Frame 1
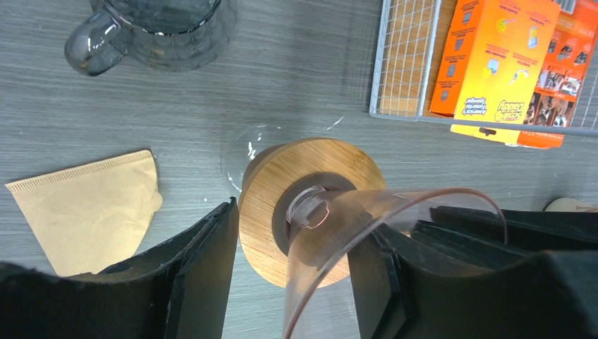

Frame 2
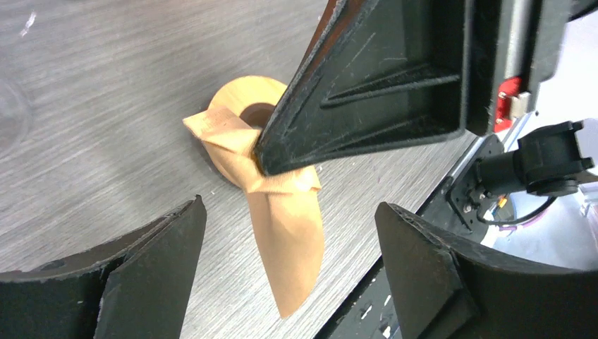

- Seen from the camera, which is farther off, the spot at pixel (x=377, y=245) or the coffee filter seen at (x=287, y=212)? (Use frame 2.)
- The spot at pixel (x=377, y=245).
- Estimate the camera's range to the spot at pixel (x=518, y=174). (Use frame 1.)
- About 44.6 cm.
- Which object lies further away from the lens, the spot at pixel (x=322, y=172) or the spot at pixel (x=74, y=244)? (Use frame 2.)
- The spot at pixel (x=322, y=172).
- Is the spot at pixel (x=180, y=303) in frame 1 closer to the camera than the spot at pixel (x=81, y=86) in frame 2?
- Yes.
